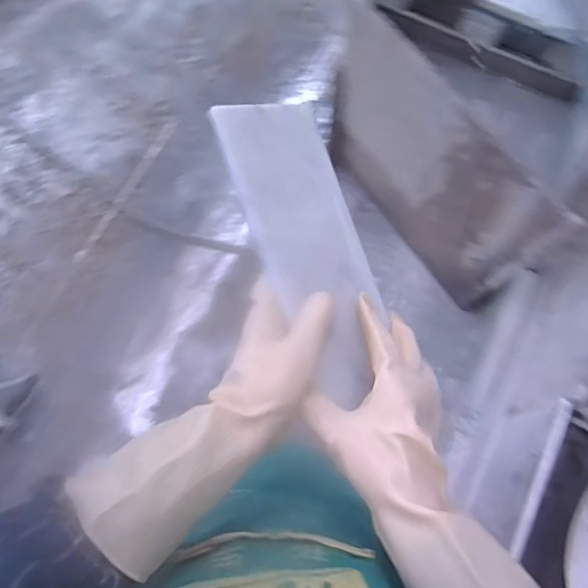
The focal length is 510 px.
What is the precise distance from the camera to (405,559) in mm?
328

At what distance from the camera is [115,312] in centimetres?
140.3

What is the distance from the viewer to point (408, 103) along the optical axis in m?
0.92

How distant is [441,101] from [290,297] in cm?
61.2

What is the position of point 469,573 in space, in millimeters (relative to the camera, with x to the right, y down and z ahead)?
(109, 174, 315)

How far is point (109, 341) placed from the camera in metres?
1.40

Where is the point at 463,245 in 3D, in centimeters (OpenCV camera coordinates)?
(36.3, -10.4, 108.5)

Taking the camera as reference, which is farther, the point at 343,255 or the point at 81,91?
the point at 81,91

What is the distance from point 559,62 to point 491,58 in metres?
0.18

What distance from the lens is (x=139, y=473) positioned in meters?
0.32

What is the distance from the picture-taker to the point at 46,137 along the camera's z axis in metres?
1.43

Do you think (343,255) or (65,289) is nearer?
(343,255)

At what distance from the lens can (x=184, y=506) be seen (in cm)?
32.4

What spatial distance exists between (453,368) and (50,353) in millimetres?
1052

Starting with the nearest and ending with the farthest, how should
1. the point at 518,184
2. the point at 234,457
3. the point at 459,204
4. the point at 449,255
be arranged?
the point at 234,457, the point at 518,184, the point at 459,204, the point at 449,255

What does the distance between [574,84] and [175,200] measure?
1070 mm

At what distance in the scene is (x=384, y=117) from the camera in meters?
1.04

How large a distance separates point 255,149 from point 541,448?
1.926ft

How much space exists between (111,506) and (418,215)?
100.7cm

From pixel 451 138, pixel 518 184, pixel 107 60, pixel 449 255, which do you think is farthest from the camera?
pixel 107 60

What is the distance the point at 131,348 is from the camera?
141.6 cm

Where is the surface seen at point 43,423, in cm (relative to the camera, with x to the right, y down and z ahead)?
(-65.7, 33.9, 132.9)

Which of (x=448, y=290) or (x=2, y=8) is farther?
(x=2, y=8)
